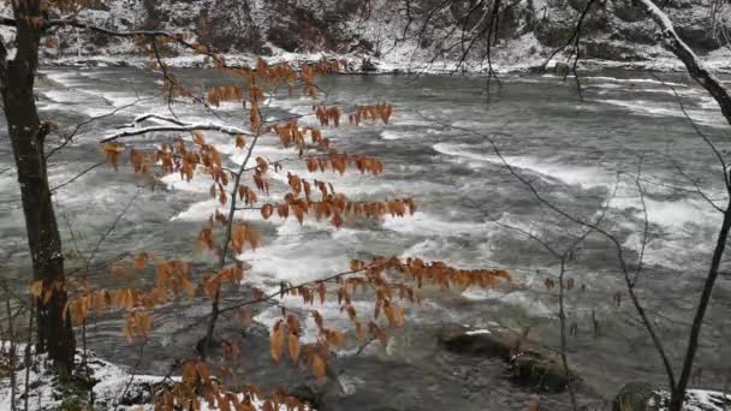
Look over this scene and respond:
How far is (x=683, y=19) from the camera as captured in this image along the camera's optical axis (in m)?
36.6

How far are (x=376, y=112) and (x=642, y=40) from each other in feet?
122

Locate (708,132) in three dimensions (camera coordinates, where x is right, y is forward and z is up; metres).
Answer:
(8.71, 16.23, 1.85)

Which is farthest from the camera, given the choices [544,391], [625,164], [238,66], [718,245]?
[625,164]

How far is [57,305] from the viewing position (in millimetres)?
4191

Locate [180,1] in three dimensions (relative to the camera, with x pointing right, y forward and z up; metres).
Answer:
(-11.71, 40.59, 12.93)

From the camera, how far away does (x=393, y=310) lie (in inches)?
107

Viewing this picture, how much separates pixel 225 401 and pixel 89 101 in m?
20.7

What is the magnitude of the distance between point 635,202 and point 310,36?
29.2 meters

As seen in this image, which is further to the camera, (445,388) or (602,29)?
(602,29)

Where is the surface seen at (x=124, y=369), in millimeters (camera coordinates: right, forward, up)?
(-2059, 5465, -1402)

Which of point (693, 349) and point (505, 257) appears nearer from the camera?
point (693, 349)

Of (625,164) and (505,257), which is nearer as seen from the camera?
(505,257)

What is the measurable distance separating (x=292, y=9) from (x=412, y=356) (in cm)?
3690

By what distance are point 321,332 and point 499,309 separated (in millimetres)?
4535

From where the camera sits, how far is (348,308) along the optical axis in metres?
3.09

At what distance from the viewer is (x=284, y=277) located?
7922 mm

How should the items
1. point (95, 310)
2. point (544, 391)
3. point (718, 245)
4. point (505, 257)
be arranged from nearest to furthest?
1. point (718, 245)
2. point (544, 391)
3. point (95, 310)
4. point (505, 257)

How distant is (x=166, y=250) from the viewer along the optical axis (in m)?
8.71

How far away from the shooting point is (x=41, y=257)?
158 inches

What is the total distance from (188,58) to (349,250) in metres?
28.1

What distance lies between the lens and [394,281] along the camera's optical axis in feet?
24.9

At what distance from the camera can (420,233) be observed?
9469 mm
